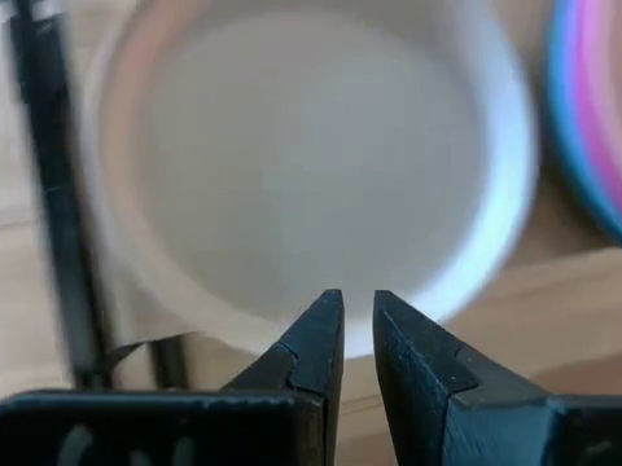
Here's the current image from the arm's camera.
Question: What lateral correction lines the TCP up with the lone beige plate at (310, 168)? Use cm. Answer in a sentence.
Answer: In the left-right direction, the lone beige plate at (310, 168) is displaced from the claw by 1.7 cm to the left.

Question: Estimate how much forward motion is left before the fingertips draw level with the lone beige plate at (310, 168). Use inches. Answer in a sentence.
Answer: To be level with the lone beige plate at (310, 168), the gripper must still advance 3.8 in.

